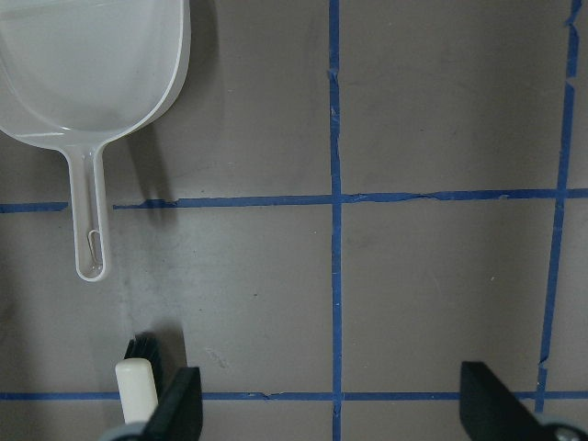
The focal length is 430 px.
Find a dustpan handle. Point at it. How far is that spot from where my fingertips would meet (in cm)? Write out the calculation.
Where the fingertips would meet: at (327, 374), depth ≈ 16.0 cm
Dustpan handle: at (86, 170), depth ≈ 40.5 cm
Ahead = object depth - fingertip depth = 40.5 - 16.0 = 24.5 cm
Right of the fingertips ≈ -21.0 cm
Down from the fingertips ≈ -10.5 cm
Total distance = √(ahead² + right² + down²) = √(24.5² + (-21.0)² + (-10.5)²) = 33.9 cm
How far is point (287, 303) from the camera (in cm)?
49.3
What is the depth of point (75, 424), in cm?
53.7
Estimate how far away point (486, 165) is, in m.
0.451
